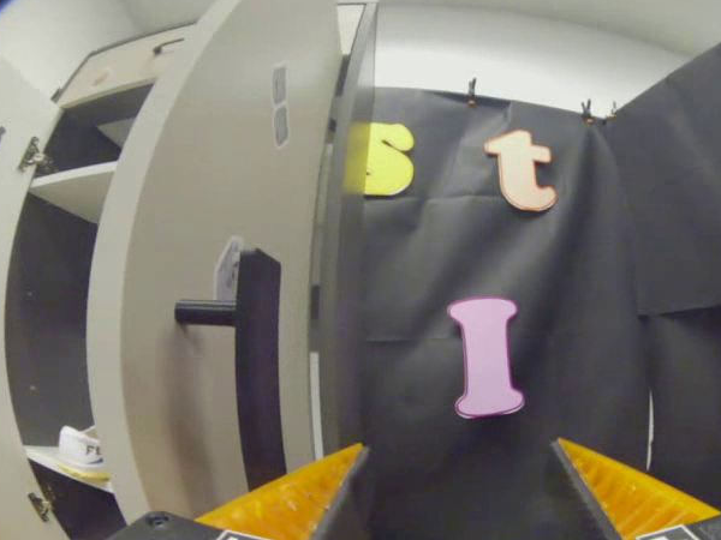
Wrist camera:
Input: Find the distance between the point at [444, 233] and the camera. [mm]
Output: 973 mm
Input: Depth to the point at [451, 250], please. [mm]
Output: 956 mm
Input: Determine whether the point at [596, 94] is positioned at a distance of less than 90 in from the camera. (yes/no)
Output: Yes
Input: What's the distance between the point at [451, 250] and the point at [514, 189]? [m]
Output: 0.274 m
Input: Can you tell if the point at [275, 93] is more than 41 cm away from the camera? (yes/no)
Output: No
